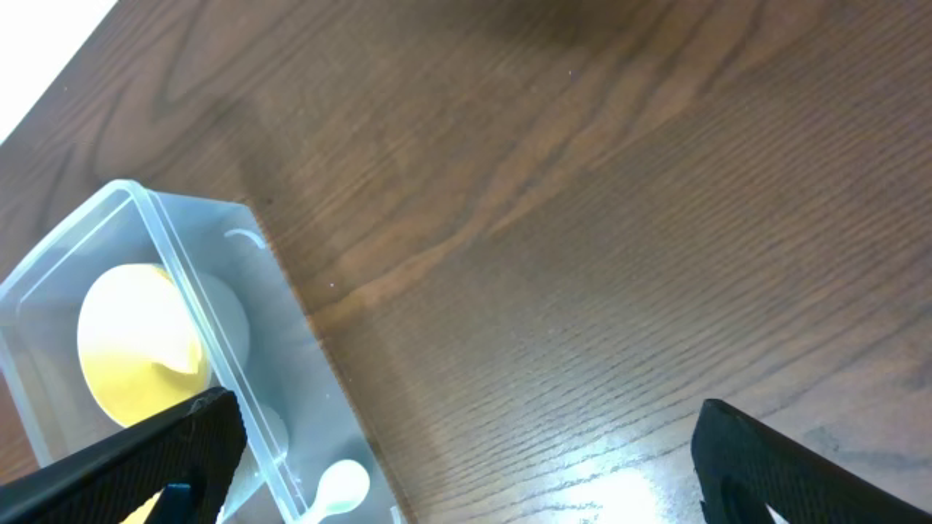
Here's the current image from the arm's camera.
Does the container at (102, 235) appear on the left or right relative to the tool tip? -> left
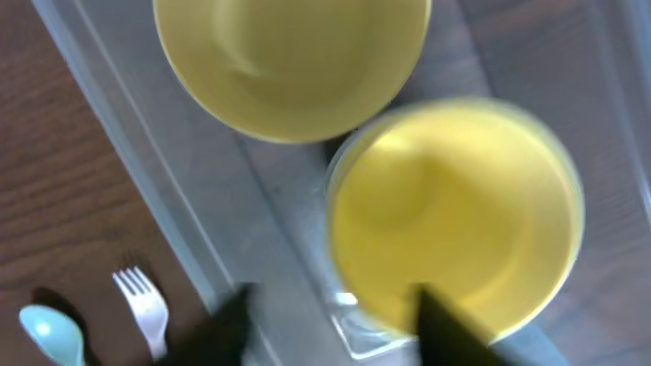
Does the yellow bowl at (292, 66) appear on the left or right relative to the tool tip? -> left
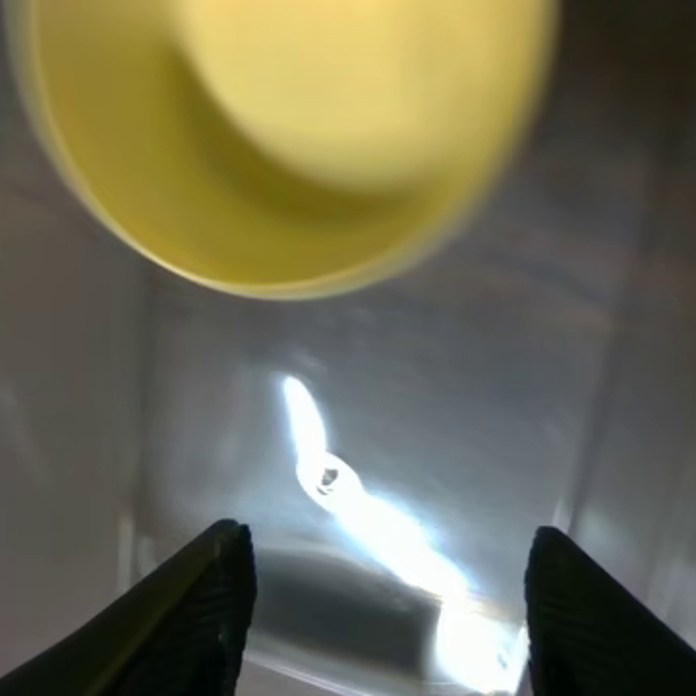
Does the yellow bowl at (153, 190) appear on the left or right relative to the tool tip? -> left
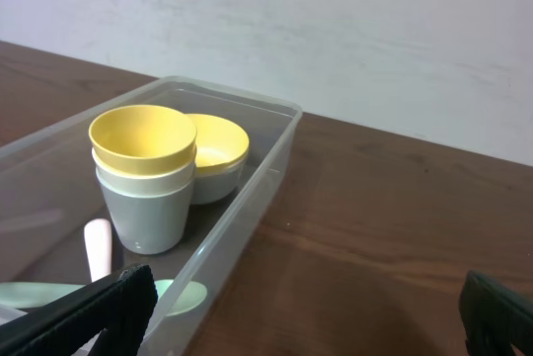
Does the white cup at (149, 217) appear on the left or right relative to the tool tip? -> left
